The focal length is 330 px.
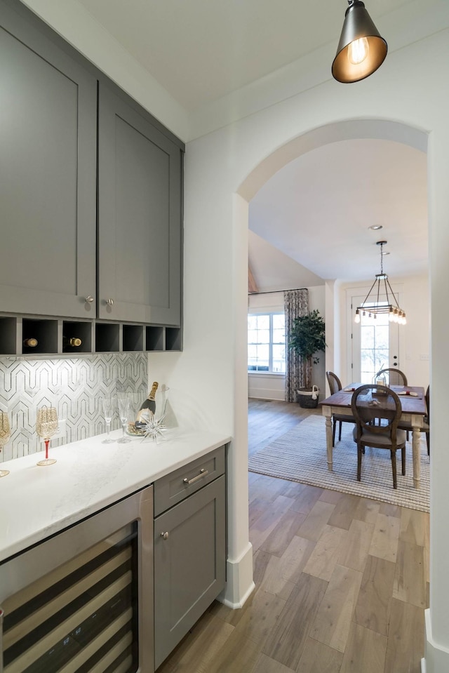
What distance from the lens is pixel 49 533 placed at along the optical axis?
93 centimetres

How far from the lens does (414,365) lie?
652cm

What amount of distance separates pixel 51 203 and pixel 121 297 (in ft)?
1.54

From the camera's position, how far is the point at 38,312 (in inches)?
47.3

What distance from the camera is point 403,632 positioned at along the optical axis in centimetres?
162

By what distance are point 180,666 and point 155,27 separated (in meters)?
2.80

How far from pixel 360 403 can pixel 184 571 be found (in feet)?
8.05

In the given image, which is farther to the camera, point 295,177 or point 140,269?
point 295,177

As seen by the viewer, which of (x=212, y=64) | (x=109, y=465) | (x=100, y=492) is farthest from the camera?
(x=212, y=64)

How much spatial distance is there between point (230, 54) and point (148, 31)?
38 centimetres

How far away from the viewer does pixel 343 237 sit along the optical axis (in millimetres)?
4207

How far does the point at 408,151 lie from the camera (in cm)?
235

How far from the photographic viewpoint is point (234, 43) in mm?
1507

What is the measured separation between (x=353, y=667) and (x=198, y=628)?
2.36 ft

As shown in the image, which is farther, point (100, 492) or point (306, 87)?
point (306, 87)

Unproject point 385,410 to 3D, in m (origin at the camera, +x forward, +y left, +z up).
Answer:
(3.23, -1.59, -0.74)

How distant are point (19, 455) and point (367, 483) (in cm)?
314

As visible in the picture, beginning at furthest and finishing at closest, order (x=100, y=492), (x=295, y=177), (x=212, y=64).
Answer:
(x=295, y=177)
(x=212, y=64)
(x=100, y=492)

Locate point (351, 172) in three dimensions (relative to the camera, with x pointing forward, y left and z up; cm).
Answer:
(266, -104, 133)

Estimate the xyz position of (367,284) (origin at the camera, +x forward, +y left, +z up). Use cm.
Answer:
(705, -308, 112)

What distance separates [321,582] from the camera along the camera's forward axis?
1.97m

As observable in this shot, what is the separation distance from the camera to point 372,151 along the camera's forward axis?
7.78 ft

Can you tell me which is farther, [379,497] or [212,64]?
[379,497]
